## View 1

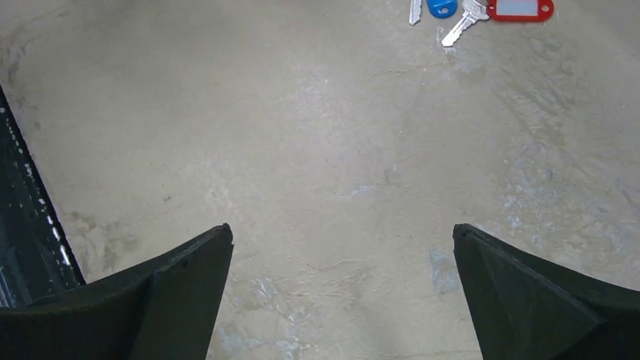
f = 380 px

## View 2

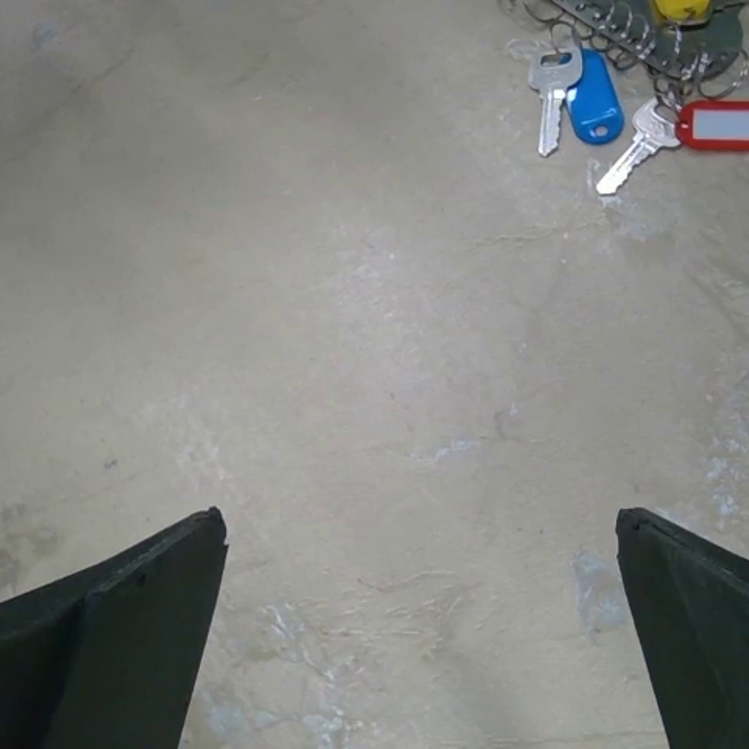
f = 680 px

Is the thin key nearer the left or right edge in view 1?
right
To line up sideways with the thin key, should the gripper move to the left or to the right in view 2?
right
